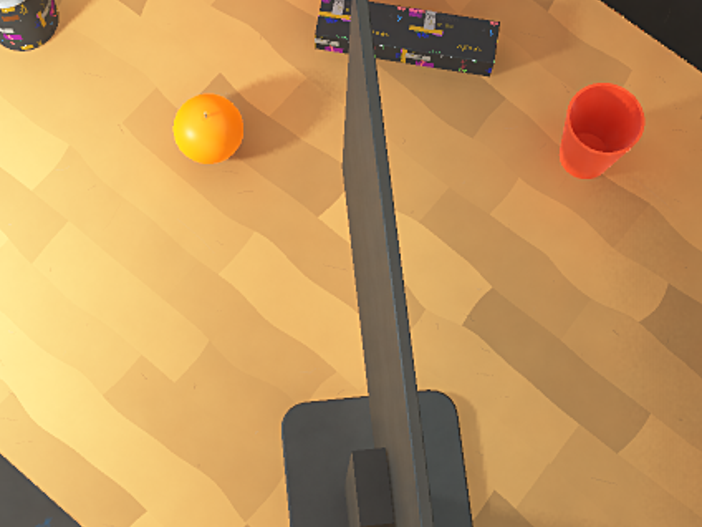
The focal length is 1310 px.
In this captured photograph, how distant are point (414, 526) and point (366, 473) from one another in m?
0.17

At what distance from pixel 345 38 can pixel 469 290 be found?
0.29 metres

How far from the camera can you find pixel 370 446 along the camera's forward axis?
49.55 inches

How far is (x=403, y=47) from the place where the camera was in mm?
1337

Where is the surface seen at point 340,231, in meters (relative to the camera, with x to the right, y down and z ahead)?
(-0.011, -0.033, 1.323)

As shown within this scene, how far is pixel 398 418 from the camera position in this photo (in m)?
0.85

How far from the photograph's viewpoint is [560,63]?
137.6 cm

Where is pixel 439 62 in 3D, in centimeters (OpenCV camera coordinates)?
(9.1, -20.8, 135.4)

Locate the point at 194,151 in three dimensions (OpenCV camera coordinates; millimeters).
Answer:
(-155, -110, 1291)

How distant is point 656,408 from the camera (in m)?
1.29

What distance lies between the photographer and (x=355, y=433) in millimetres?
1261

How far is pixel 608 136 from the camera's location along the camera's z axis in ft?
4.38

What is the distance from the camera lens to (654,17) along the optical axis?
1.61 m

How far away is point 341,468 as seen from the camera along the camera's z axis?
1.25 m
